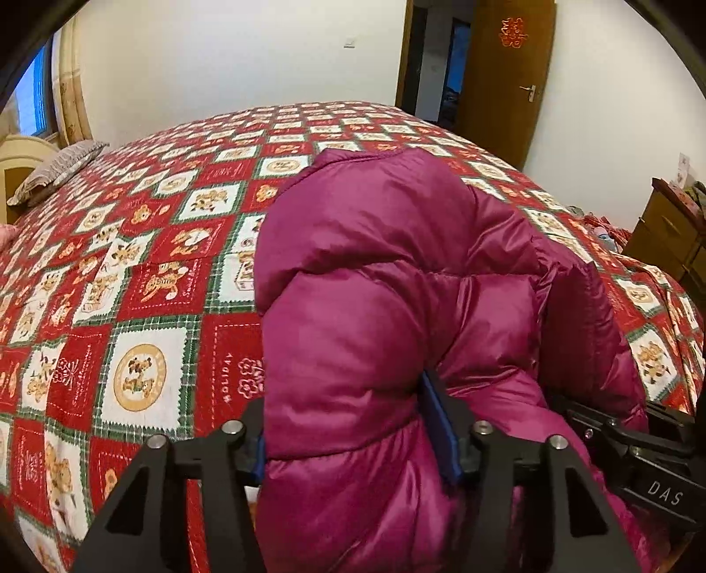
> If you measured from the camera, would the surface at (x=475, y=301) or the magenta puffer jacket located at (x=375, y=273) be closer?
The magenta puffer jacket located at (x=375, y=273), I think.
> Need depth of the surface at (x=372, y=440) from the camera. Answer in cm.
Roughly 7.6cm from the viewpoint.
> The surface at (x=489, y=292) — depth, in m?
Its depth is about 0.124m.
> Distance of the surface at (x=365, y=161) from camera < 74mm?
no
